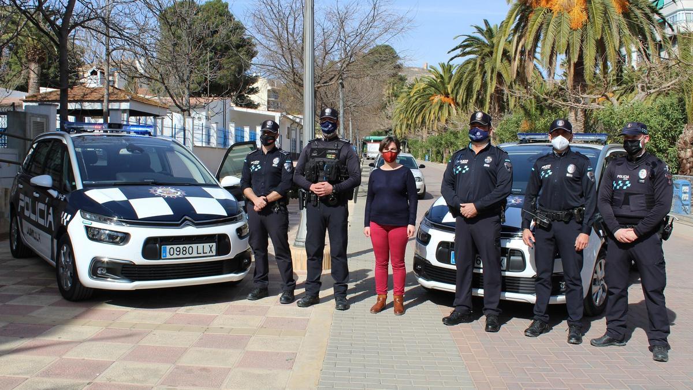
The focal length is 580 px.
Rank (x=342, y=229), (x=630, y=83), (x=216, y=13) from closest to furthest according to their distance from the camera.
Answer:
(x=342, y=229), (x=630, y=83), (x=216, y=13)

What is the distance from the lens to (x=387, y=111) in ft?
243

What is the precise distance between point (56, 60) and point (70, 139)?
1114cm

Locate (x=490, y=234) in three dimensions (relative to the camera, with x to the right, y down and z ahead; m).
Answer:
(1.32, 0.36, 5.34)

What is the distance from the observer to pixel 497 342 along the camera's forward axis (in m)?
5.10

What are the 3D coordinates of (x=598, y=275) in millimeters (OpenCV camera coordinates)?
(2557, 816, 5945)

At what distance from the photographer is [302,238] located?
314 inches

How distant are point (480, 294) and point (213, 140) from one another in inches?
874

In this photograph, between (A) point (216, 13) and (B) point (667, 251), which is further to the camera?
(A) point (216, 13)

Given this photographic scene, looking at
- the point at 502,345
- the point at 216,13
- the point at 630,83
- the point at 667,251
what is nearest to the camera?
the point at 502,345

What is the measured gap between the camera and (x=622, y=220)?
492cm

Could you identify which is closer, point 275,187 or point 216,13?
point 275,187

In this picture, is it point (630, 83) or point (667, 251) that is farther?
point (630, 83)

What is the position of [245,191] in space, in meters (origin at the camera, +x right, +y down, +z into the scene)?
(-1.07, -0.04, 6.21)

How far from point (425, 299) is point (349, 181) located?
1.74m

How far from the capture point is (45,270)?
23.8ft

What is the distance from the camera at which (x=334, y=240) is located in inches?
234

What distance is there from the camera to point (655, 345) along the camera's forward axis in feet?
15.7

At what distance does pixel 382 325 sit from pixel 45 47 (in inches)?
435

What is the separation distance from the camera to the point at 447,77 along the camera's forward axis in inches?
1837

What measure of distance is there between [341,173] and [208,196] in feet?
4.96

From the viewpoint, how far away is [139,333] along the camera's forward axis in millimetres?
5012

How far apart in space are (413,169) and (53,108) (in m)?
10.7
